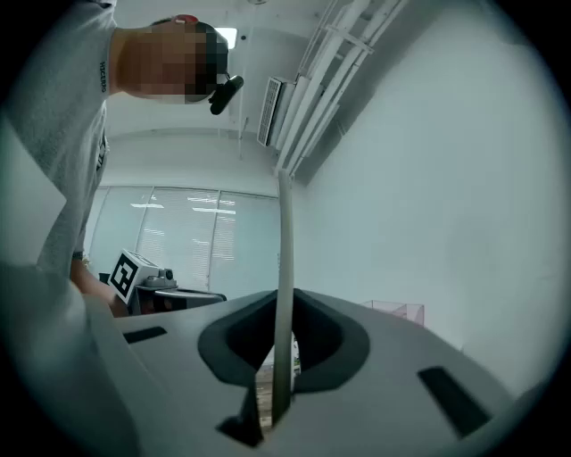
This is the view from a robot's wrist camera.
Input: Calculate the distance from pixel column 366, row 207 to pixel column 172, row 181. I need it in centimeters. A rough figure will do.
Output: 248 centimeters
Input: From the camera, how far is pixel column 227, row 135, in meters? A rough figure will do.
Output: 2.09 meters
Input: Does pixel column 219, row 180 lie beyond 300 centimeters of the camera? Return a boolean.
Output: False
